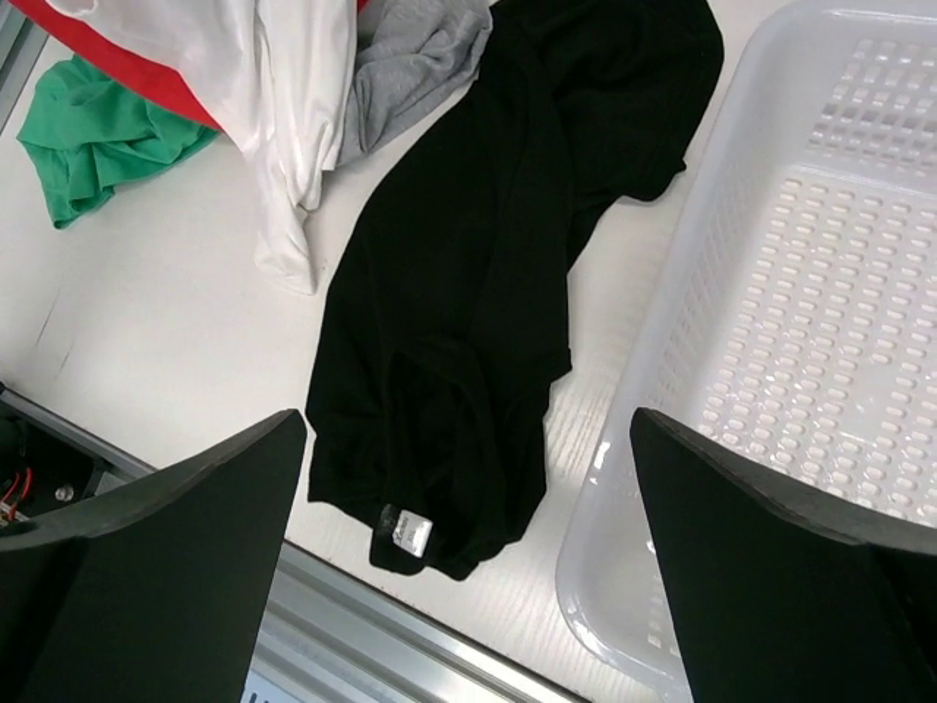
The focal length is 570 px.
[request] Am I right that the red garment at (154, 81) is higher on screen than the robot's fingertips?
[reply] Yes
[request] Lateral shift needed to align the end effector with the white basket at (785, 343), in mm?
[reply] 199 mm right
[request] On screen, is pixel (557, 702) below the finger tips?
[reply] Yes
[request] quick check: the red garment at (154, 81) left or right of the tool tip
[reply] Left
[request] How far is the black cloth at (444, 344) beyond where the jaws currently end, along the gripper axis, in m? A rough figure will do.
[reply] 0.17 m
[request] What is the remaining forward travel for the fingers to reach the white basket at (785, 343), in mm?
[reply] 152 mm
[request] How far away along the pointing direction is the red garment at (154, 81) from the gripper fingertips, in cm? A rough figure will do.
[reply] 35 cm
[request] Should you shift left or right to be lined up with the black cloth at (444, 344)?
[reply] Left
